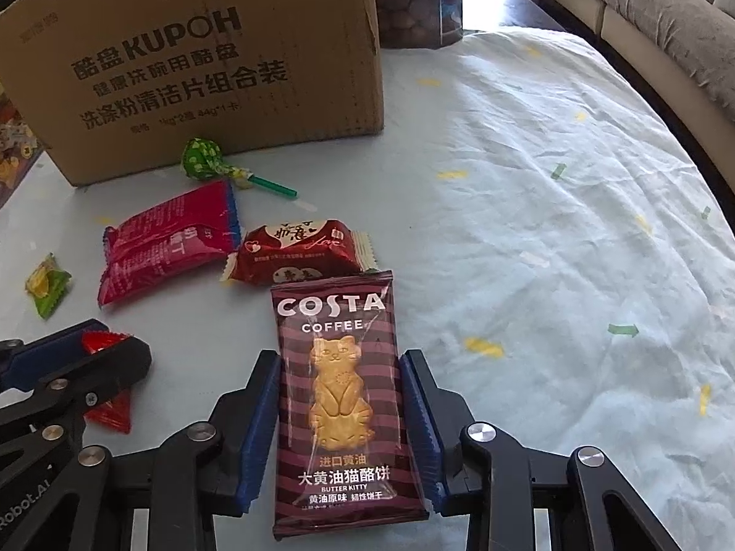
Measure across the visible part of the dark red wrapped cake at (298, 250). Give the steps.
Real size ≈ 5.9 cm
Endpoints: (228, 259), (367, 243)
Apparent size = √((367 − 228)² + (259 − 243)²) = 140 px
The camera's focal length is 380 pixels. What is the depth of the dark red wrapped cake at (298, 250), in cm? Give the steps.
Distance = focal length × real size / apparent size = 380 × 5.9 / 140 = 16.0 cm
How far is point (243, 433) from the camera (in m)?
0.08
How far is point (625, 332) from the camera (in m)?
0.12
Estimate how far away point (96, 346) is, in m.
0.13
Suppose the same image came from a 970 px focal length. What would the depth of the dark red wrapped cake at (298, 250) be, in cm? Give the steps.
Distance = focal length × real size / apparent size = 970 × 5.9 / 140 = 40.9 cm
